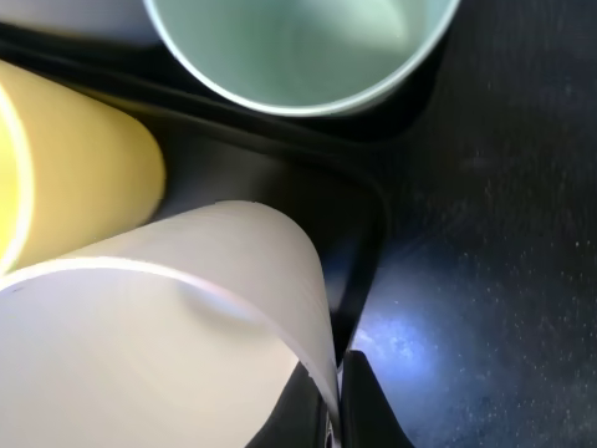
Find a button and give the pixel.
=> not found
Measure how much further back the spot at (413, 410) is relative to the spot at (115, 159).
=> about 3.6 cm
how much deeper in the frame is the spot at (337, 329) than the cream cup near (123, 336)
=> about 7.1 cm
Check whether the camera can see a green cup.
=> yes
